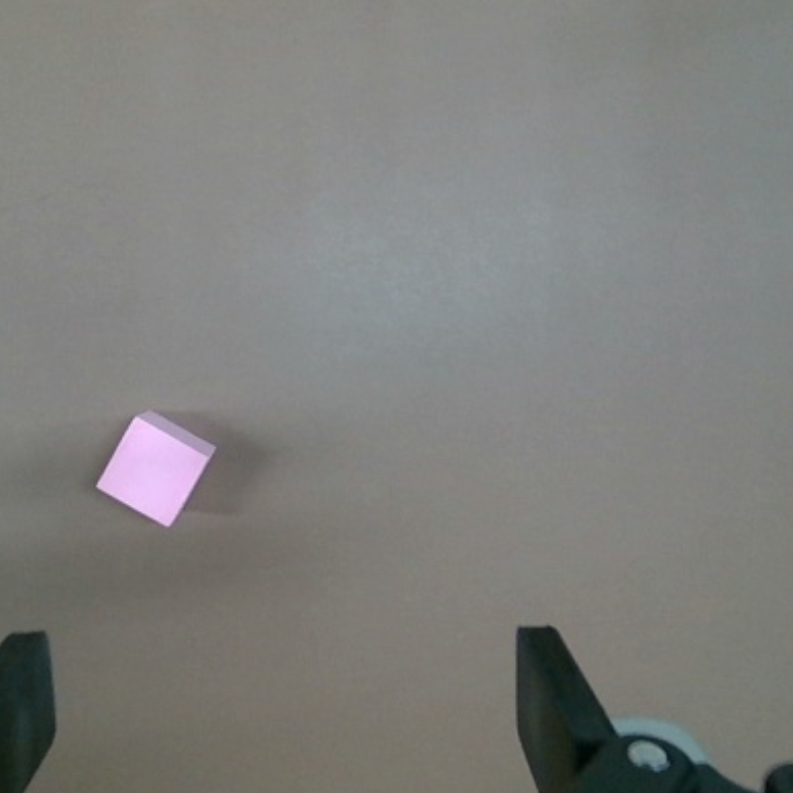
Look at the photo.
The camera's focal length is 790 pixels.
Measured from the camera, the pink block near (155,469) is 0.58 m away.
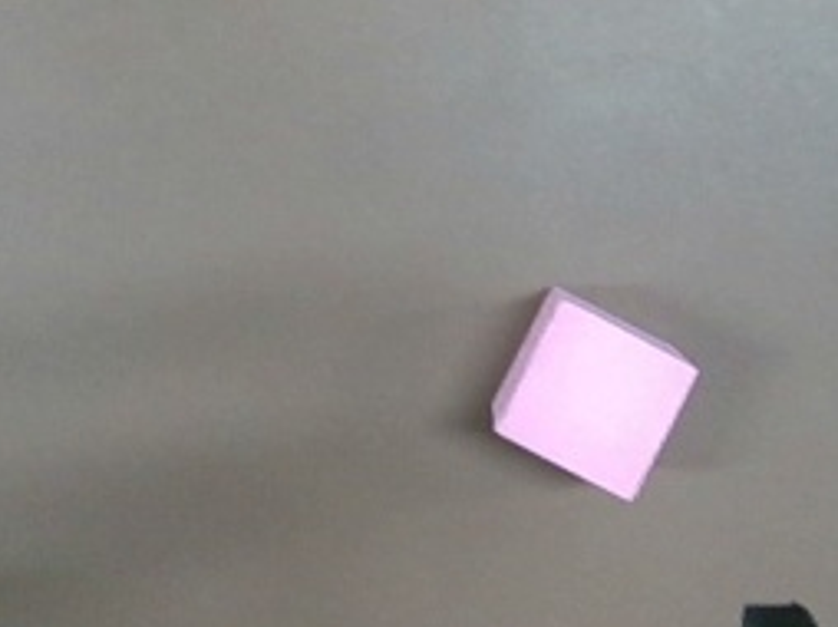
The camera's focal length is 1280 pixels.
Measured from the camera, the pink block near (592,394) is 0.51 m away.
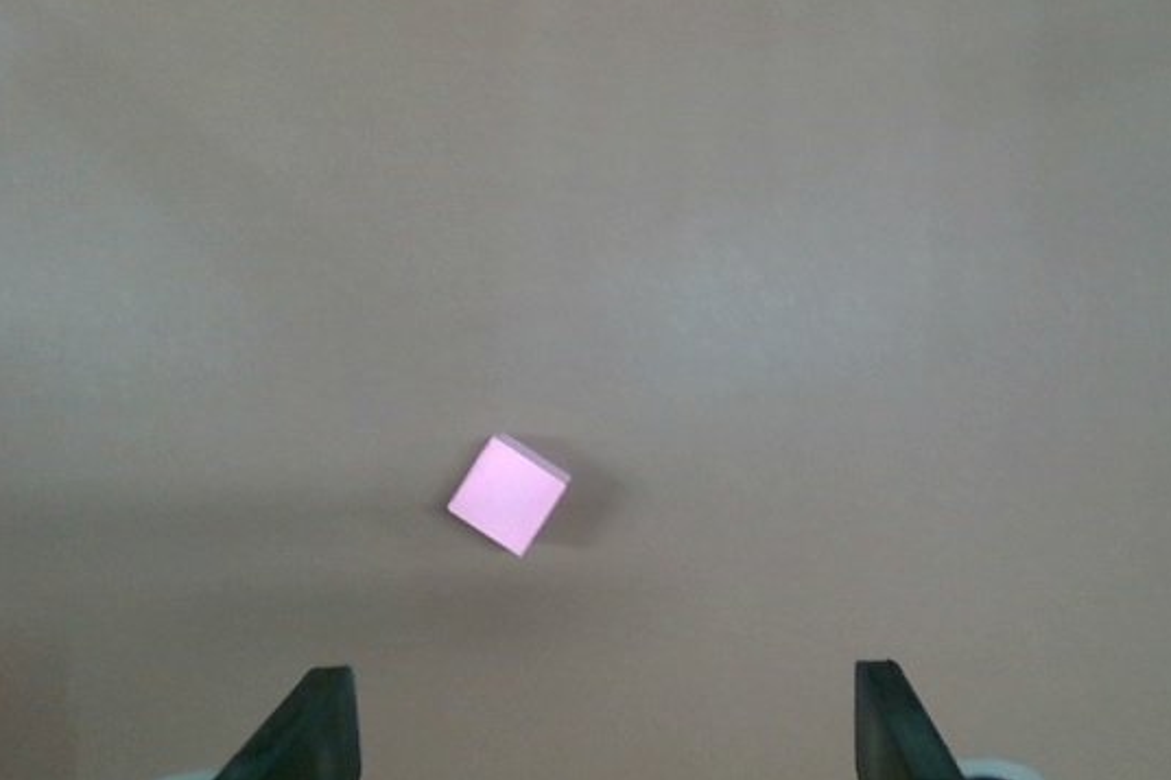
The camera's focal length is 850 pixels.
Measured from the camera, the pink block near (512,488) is 0.60 m away.
